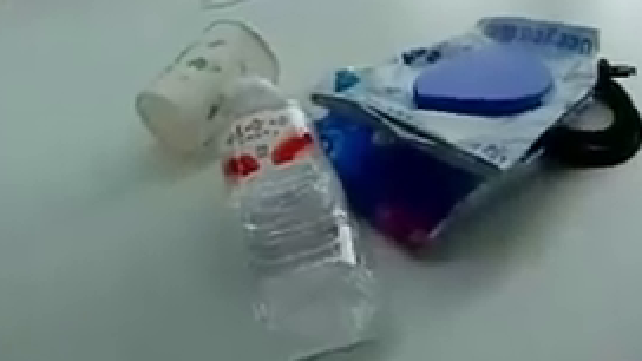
If you cropped inward from the left edge of this photo, which would be cut off first, the paper cup at (x=182, y=100) or the blue disc at (x=496, y=81)? Format: JSON
Answer: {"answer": "the paper cup"}
With a dark bar growing down from the image's top, would the blue disc at (x=496, y=81) stay uncovered longer than the bottle at (x=319, y=305)? Format: JSON
Answer: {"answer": "no"}
For someone standing opposite the camera and facing it, is the paper cup at (x=182, y=100) to their right or left of the blue disc at (x=496, y=81)? Format: JSON
Answer: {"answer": "right"}
